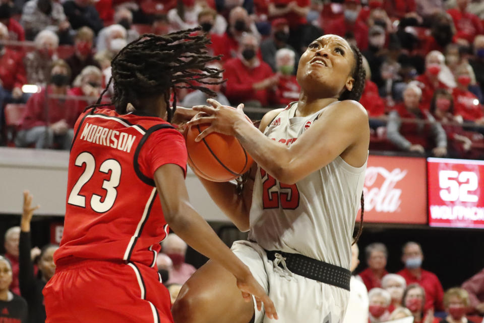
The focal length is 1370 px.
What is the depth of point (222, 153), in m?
5.768
